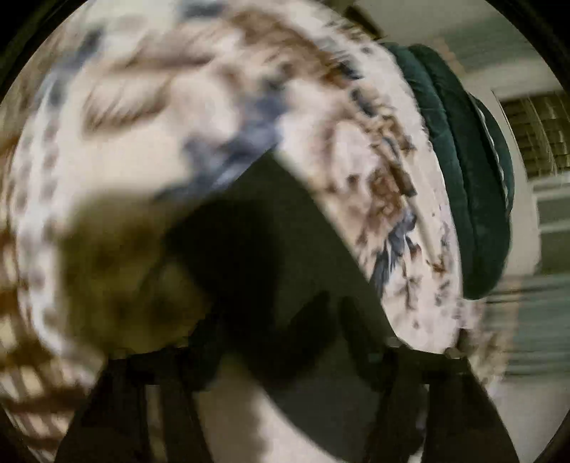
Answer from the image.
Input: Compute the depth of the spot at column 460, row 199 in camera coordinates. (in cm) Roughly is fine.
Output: The camera depth at the spot at column 460, row 199 is 42 centimeters.
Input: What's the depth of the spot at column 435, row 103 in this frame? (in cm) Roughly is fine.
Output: The spot at column 435, row 103 lies at roughly 40 centimeters from the camera.
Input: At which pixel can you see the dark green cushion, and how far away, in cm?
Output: column 463, row 160, 40 centimeters
